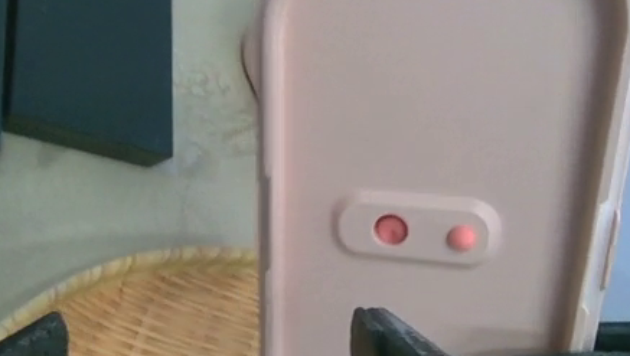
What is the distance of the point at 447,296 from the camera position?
191mm

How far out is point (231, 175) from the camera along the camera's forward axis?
0.428m

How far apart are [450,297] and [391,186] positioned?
0.039 meters

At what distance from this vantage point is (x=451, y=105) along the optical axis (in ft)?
0.579

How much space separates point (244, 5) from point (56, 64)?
0.208 metres

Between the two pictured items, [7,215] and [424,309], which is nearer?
[424,309]

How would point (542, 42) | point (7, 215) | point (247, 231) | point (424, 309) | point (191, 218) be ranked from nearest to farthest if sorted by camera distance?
point (542, 42) < point (424, 309) < point (7, 215) < point (191, 218) < point (247, 231)

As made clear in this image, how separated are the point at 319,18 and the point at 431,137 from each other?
0.150 ft

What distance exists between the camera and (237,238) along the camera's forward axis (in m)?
0.417

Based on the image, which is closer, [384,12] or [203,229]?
[384,12]

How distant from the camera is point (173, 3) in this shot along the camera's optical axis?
429 mm

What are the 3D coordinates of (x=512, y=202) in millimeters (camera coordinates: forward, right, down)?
(181, 55, 7)

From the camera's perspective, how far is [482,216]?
0.181m

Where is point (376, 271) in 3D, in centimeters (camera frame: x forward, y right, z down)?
(19.3, 1.9, 2.9)

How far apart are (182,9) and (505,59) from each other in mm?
311

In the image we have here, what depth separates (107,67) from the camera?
0.338m

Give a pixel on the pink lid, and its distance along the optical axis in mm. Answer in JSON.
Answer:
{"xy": [438, 124], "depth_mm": 179}

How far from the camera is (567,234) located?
17.9 centimetres
